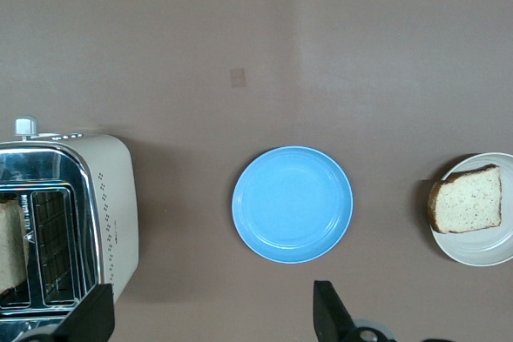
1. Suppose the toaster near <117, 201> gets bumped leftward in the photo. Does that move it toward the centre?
No.
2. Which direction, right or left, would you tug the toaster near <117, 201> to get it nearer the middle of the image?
Right.
